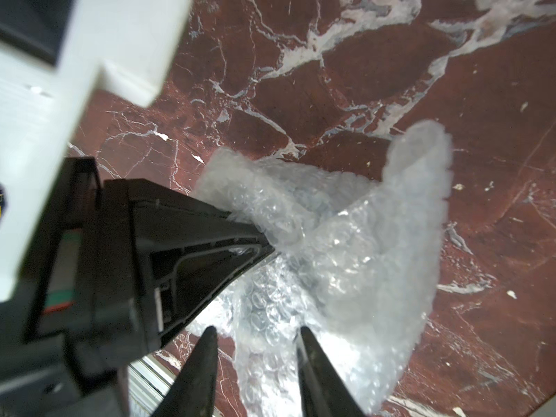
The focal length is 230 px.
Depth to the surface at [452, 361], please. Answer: It's 19 centimeters away.
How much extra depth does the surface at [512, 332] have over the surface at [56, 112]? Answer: Depth difference is 13 centimeters.
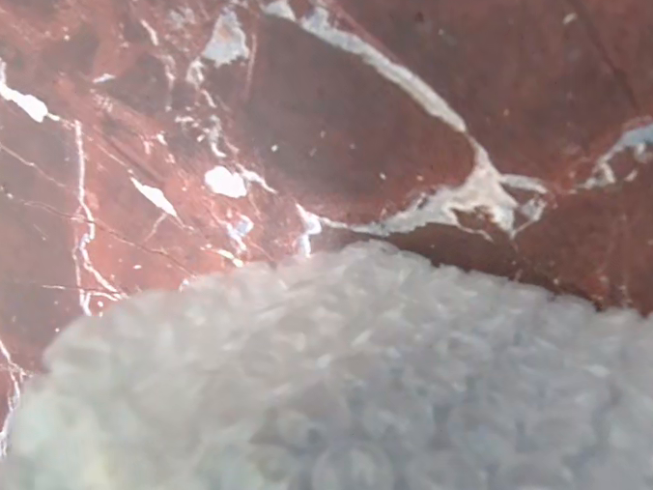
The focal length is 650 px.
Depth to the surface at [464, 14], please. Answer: It's 13 centimeters away.
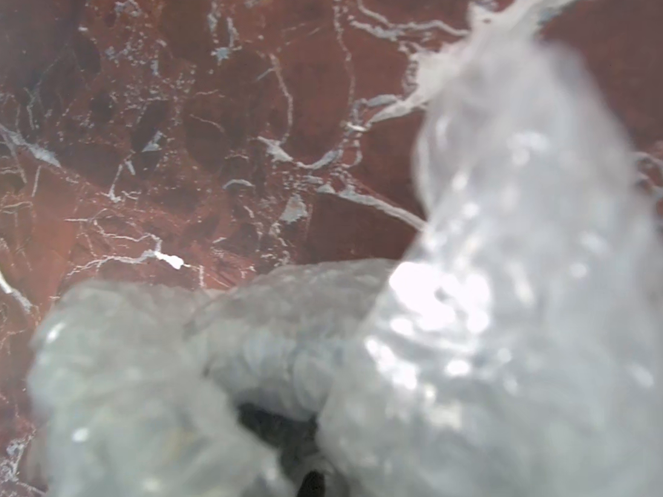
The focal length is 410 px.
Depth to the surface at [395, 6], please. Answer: It's 15 centimeters away.
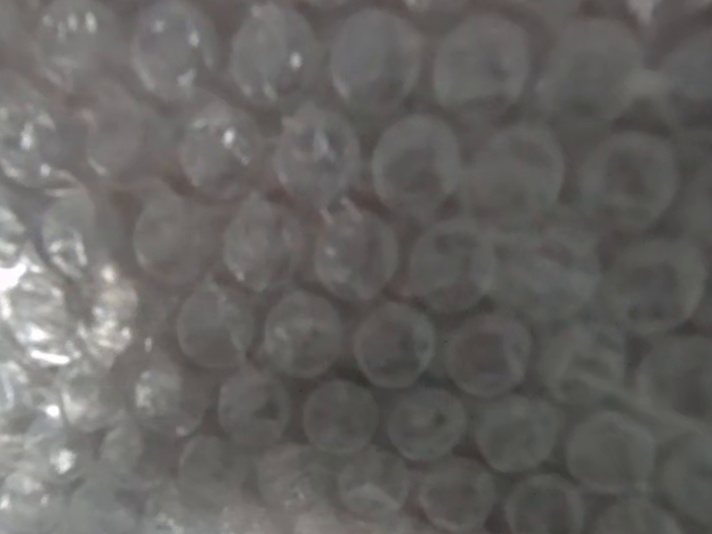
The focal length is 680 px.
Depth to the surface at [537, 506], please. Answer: It's 9 centimeters away.
